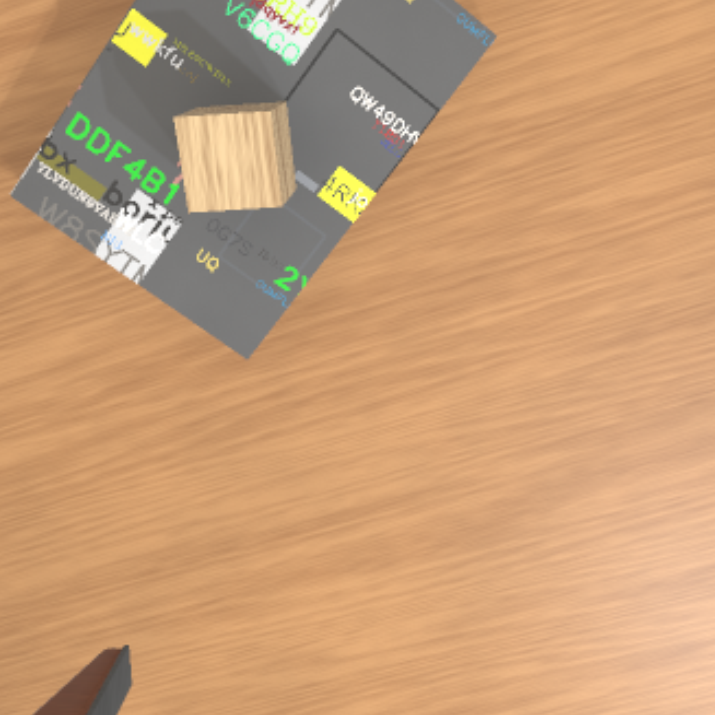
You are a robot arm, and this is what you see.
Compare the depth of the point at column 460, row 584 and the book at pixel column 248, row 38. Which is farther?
the point at column 460, row 584
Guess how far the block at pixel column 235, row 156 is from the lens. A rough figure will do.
~32 cm
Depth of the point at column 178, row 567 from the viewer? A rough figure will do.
~45 cm
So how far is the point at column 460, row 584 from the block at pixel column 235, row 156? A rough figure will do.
~24 cm
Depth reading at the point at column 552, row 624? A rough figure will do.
~45 cm
